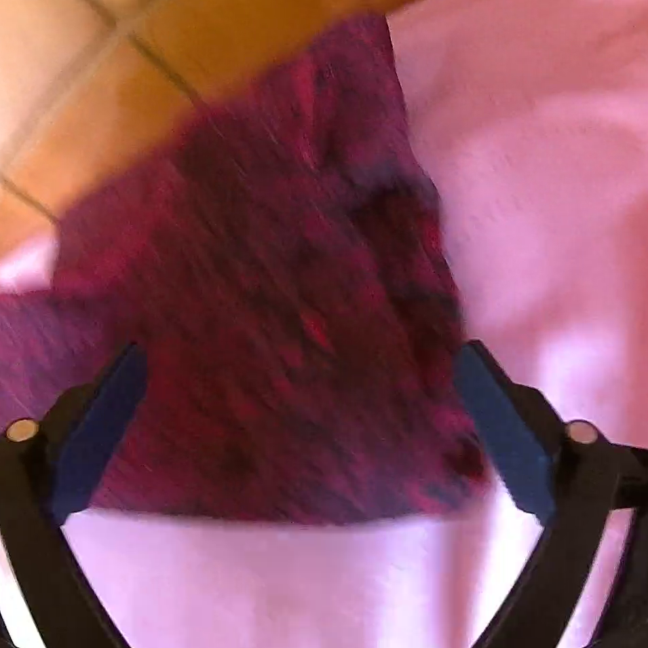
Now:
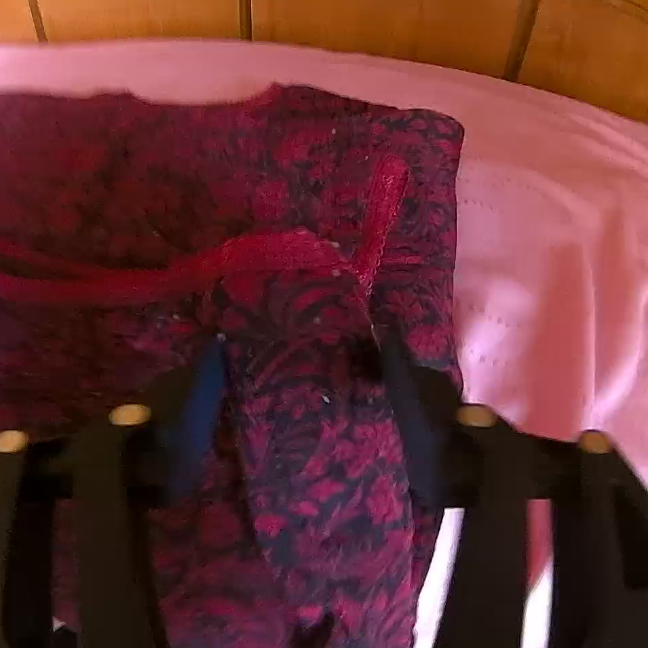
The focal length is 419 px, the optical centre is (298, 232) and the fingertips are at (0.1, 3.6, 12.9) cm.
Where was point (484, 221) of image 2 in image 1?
[512, 238]
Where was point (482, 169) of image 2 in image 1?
[486, 145]
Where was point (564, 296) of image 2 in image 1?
out of view
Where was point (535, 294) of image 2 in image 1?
[620, 326]
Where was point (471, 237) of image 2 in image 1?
[499, 282]
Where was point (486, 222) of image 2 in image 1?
[517, 236]
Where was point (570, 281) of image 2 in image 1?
out of view
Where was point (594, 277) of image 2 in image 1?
out of view
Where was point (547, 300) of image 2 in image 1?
[641, 321]
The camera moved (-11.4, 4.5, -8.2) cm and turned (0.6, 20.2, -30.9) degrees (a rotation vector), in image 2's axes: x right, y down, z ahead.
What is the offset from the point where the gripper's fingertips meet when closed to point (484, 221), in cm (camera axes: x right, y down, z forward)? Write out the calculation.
Same point in image 1: (512, 238)
Lens distortion: noticeable, but triangulation still works here
Corrected for the turn = (512, 238) rotated by (-0.6, -20.2, 30.9) degrees = (324, 303)
Disparity in x = 324 − 484 = -160 px
Pixels from centre = 324 − 298 = 26 px
Depth = (focal length × move right − pixels from centre × move ahead) ÷ disparity = (419 × (-11.4) − 26 × (-8.2)) ÷ (-160) = (-4776.6 − (-213.2)) ÷ (-160) = -4563.4 ÷ (-160) = 28.5 cm
Right of the camera ≈ 13.6 cm
Down from the camera ≈ -0.8 cm
From the fingertips = (right, down, depth) − fingertips = (13.6, -0.8, 28.5) − (0.1, 3.6, 12.9) = (13.5, -4.4, 15.6) cm
Would the fingertips close on that exact spot? no
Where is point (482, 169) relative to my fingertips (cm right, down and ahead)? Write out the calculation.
Same point in image 1: (486, 145)
Lens distortion: noticeable, but triangulation still works here
Corrected for the turn = (486, 145) rotated by (-0.6, -20.2, 30.9) degrees = (348, 219)
Disparity in x = 348 − 482 = -134 px
Pixels from centre = 348 − 298 = 50 px
Depth = (focal length × move right − pixels from centre × move ahead) ÷ disparity = (419 × (-11.4) − 50 × (-8.2)) ÷ (-134) = (-4776.6 − (-410)) ÷ (-134) = -4366.6 ÷ (-134) = 32.6 cm
Right of the camera ≈ 15.4 cm
Down from the camera ≈ -5.2 cm
From the fingertips = (right, down, depth) − fingertips = (15.4, -5.2, 32.6) − (0.1, 3.6, 12.9) = (15.3, -8.8, 19.7) cm
Would the fingertips close on that exact spot? no
